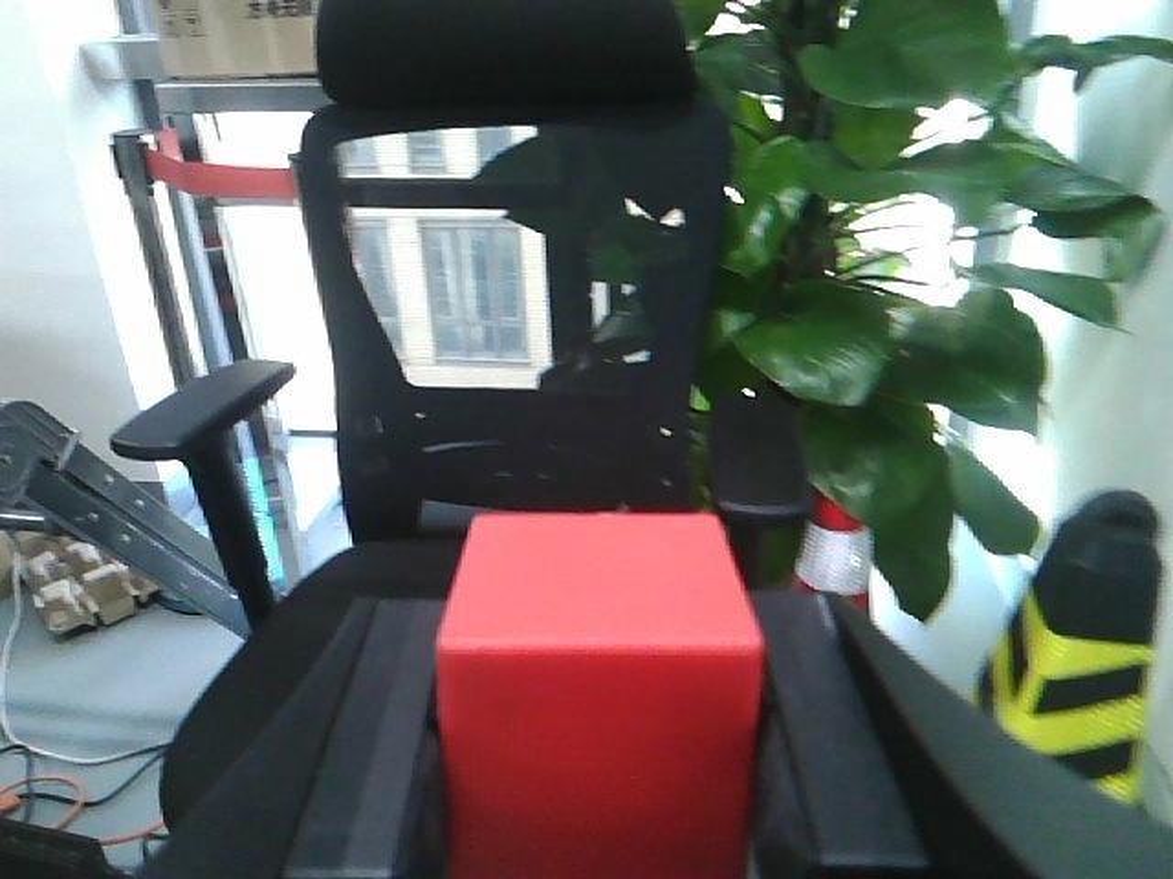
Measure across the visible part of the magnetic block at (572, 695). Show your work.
Real span ≈ 3.0 cm
Endpoints: (438, 695), (761, 695)
Span in pixels = 761 − 438 = 323 px
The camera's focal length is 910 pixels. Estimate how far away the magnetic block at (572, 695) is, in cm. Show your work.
Depth = focal length × real span / span in pixels = 910 × 3.0 / 323 = 8.5 cm
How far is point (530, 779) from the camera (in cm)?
8.7
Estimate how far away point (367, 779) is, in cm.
7.5
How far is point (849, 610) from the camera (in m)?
0.098
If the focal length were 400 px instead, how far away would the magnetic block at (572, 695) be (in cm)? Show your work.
Depth = focal length × real span / span in pixels = 400 × 3.0 / 323 = 3.7 cm
